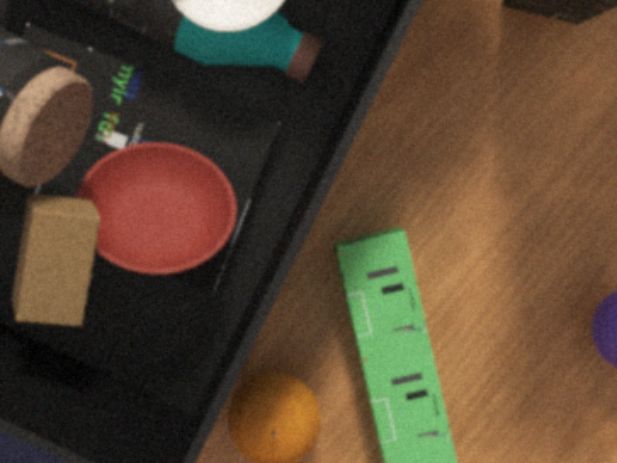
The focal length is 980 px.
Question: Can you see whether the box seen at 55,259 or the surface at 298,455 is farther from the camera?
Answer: The surface at 298,455

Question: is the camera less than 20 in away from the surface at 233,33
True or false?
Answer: False

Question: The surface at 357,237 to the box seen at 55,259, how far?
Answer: 8.4 in

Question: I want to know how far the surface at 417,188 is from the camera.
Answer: 26.5 in

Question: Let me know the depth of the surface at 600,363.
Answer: 26.9 in

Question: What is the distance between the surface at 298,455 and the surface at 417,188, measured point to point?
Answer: 7.7 in

